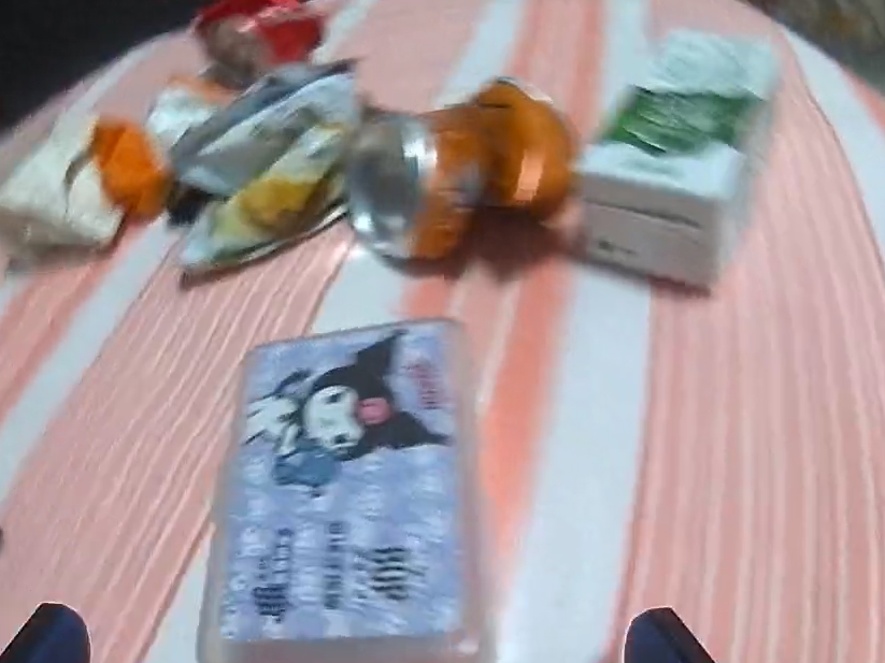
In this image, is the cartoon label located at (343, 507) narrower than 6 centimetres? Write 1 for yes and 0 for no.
1
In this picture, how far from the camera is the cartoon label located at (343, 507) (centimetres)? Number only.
13.3
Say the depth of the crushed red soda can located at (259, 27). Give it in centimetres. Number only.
32.1
